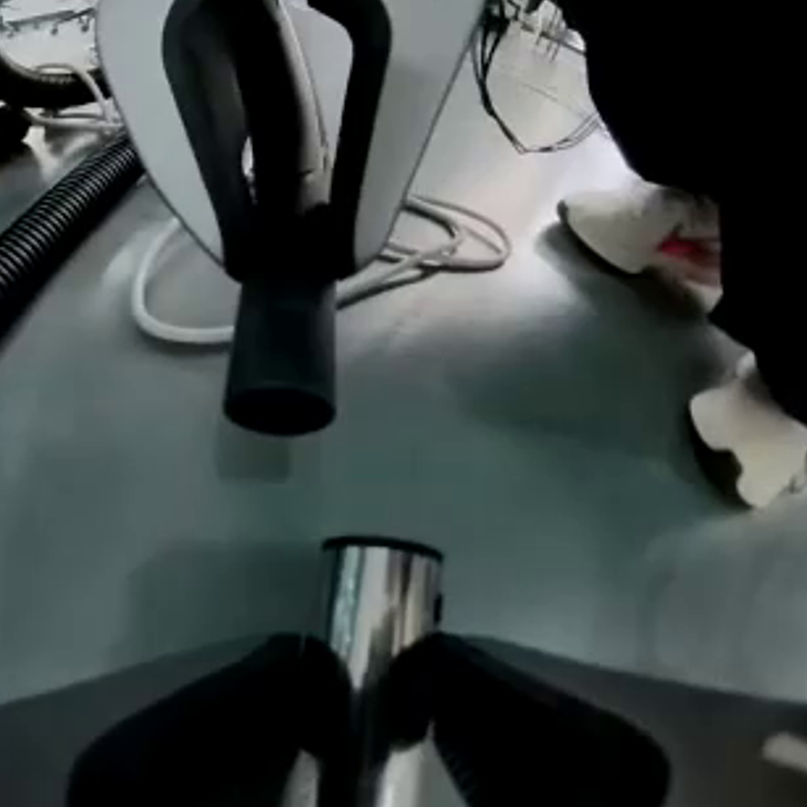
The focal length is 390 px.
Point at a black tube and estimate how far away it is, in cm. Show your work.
Position in the image: (282, 335)
Opposite edges: (230, 358), (335, 358)
Size in the image = 335 - 230 = 105 px
True size: about 2.8 cm
Depth = focal length * true size / size in the image = 390 * 2.8 / 105 = 10.4 cm
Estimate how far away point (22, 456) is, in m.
0.14
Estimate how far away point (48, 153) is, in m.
0.27
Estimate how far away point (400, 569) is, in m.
0.10
